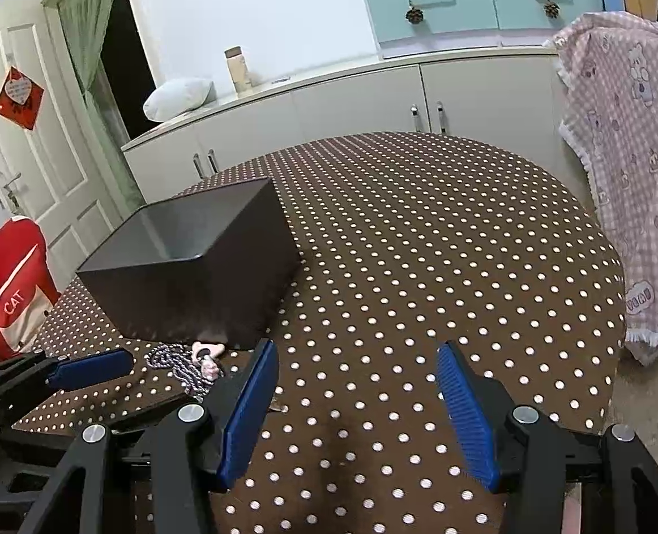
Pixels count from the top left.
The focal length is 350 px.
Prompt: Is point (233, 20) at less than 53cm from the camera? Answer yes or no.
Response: No

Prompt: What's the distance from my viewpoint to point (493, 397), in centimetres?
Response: About 8.0cm

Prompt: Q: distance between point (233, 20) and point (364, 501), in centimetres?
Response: About 162.7cm

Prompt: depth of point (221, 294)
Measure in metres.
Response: About 0.177m

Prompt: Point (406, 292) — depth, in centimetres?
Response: About 20.2cm

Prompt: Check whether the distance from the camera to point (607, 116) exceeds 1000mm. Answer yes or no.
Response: No

